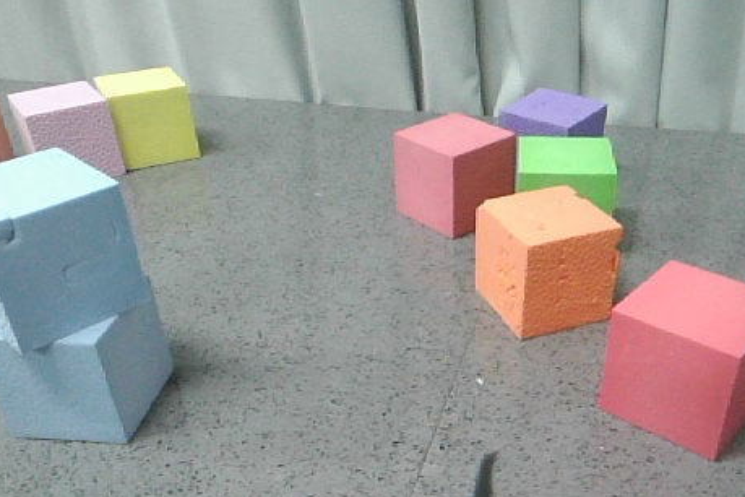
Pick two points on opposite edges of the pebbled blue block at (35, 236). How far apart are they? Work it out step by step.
Physical size ≈ 8.2 cm
Endpoints: (10, 161), (68, 333)
Size in pixels = √((68 - 10)² + (333 - 161)²) = 182 px
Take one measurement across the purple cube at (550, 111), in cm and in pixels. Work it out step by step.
Physical size ≈ 7.7 cm
Endpoints: (502, 109), (606, 115)
Size in pixels = √((606 - 502)² + (115 - 109)²) = 104 px
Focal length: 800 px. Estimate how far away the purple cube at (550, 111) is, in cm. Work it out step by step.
Depth = focal length · physical size / size in pixels = 800 · 7.7 / 104 = 59.2 cm
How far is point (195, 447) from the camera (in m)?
0.384
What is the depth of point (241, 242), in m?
0.552
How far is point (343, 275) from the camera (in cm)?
51.4
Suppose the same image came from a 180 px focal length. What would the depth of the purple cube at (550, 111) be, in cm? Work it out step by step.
Depth = focal length · physical size / size in pixels = 180 · 7.7 / 104 = 13.3 cm
